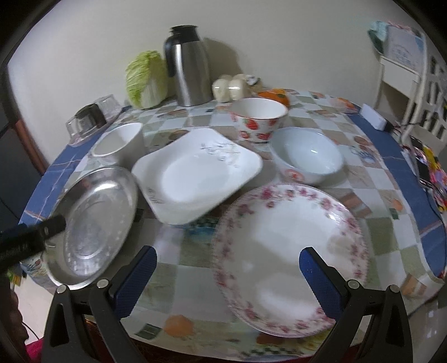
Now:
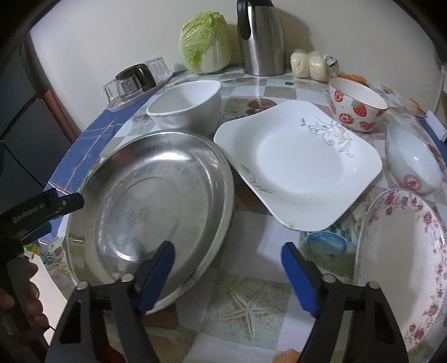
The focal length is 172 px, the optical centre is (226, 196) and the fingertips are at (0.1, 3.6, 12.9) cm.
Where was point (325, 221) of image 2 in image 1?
[191, 218]
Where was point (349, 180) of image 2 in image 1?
[230, 186]
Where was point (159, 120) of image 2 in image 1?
[101, 159]
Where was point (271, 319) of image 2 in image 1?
[165, 290]
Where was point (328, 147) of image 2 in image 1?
[220, 163]
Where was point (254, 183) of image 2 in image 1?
[153, 198]
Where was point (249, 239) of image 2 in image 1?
[151, 236]
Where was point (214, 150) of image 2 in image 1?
[130, 180]
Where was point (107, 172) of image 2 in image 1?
[69, 200]
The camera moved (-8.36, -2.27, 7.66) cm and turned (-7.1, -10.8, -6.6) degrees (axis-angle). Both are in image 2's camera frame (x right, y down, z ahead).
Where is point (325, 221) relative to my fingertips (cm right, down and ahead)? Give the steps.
In image 1: (191, 218)
Lens distortion: too large to triangulate
Depth: about 12.1 cm
Right of the camera: about 8.0 cm
Down from the camera: about 2.0 cm
From the fingertips = (right, down, depth) - fingertips = (8.0, 2.0, 12.1) - (0.1, 3.6, 12.9) = (7.9, -1.6, -0.8) cm
Would the fingertips close on that exact spot? no
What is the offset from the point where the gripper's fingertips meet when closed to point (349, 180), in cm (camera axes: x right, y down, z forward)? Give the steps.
In image 1: (230, 186)
Lens distortion: too large to triangulate
Depth: about 15.4 cm
Right of the camera: about 13.6 cm
Down from the camera: about -1.8 cm
From the fingertips = (right, down, depth) - fingertips = (13.6, -1.8, 15.4) - (0.1, 3.6, 12.9) = (13.5, -5.4, 2.5) cm
Would the fingertips close on that exact spot? no
